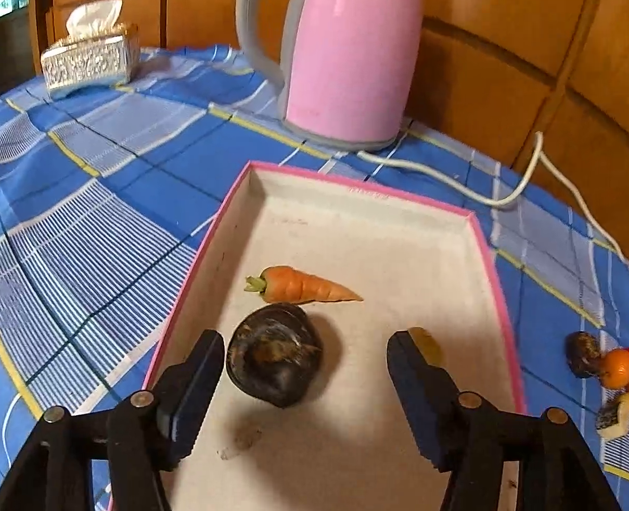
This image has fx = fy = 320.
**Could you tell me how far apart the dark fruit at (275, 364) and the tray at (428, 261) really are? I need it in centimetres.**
about 15.2 cm

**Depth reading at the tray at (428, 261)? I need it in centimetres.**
about 23.7 cm

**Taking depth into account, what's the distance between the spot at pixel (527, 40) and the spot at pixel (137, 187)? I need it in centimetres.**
about 50.3 cm

